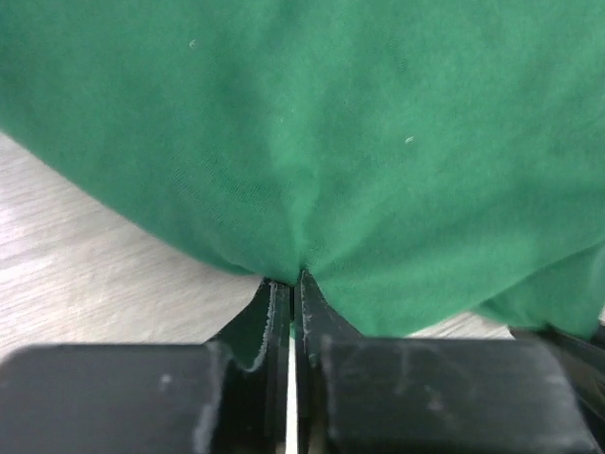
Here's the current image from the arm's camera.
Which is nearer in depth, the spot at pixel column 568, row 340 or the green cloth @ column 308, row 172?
green cloth @ column 308, row 172
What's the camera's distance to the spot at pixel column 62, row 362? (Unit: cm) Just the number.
3.3
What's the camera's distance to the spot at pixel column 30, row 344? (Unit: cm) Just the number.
13.4
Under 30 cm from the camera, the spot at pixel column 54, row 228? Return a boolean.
True
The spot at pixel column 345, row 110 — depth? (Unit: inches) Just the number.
5.3
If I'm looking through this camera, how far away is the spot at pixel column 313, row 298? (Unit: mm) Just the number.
112
